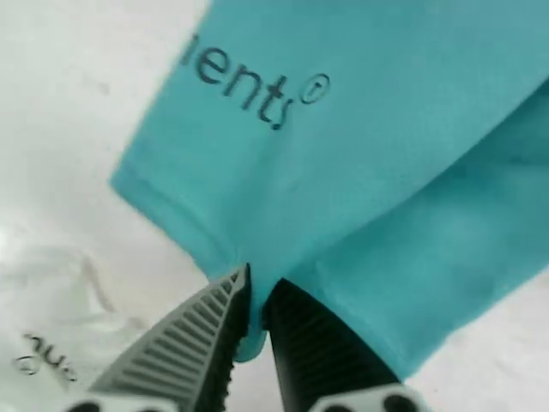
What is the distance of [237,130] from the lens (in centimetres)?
15.5

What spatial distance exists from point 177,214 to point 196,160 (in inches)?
1.02

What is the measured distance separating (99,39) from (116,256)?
9.9 cm

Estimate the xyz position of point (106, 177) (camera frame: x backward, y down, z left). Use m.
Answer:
(-0.181, -0.013, 0.078)

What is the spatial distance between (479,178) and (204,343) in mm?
113

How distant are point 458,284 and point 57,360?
209 mm

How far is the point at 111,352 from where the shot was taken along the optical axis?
0.605 feet

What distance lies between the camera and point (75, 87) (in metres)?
0.17

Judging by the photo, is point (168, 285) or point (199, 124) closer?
point (199, 124)

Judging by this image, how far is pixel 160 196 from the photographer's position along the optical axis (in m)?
0.17

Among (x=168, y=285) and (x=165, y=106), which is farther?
(x=168, y=285)

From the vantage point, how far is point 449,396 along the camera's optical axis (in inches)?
7.26

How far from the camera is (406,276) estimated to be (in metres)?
0.15

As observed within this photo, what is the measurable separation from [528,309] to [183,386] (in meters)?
0.15

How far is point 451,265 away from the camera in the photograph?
0.495ft

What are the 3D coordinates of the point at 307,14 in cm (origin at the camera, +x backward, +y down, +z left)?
(-13.8, -6.8, -1.1)

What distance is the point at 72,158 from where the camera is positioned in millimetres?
181

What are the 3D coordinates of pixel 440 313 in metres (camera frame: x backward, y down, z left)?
(-0.158, 0.044, -0.067)

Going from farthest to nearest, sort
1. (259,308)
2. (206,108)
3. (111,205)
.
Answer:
(111,205) > (206,108) > (259,308)

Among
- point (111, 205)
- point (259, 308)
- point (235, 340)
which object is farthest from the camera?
point (111, 205)

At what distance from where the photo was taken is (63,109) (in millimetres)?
175

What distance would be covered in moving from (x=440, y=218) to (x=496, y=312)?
56 millimetres

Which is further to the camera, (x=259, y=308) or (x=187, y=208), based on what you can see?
(x=187, y=208)
